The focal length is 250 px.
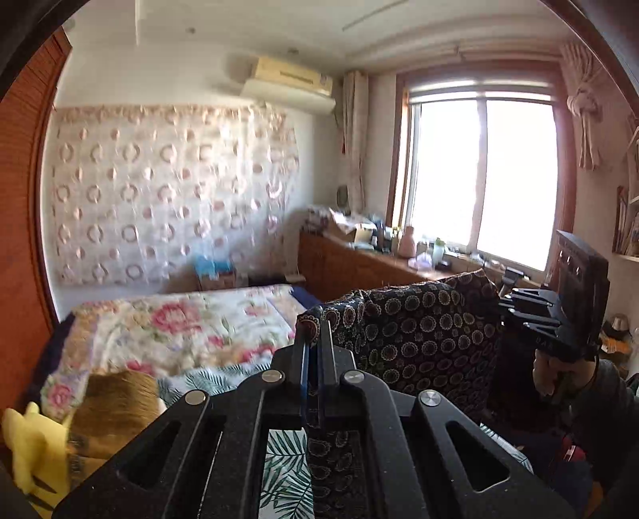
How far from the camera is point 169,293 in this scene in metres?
1.764

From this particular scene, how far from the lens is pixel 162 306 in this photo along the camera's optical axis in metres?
1.115

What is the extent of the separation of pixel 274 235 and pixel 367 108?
1465 millimetres

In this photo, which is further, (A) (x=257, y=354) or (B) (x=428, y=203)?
(B) (x=428, y=203)

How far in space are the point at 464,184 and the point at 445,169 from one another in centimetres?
19.6

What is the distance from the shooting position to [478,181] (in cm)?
132.9

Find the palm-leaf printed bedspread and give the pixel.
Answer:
(283, 470)

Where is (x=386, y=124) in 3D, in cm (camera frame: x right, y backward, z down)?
(62.3, -178.8, -123.2)

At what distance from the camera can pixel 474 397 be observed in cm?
13.4

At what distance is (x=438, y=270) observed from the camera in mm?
1454

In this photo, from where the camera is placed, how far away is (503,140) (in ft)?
3.632

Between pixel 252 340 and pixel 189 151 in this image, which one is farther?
pixel 189 151

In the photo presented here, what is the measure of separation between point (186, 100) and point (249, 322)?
1703 millimetres

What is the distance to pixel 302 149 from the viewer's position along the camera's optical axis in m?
2.048

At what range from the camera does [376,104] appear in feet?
5.986

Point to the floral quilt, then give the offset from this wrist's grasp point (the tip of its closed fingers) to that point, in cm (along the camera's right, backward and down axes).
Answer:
(179,327), offset (-60.8, -85.6, 23.1)

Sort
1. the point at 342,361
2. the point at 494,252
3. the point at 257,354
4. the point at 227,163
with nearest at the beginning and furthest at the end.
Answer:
the point at 342,361 < the point at 257,354 < the point at 494,252 < the point at 227,163

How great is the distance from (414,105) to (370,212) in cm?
106.1

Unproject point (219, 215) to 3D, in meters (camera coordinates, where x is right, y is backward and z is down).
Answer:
(-0.754, -1.850, -0.429)
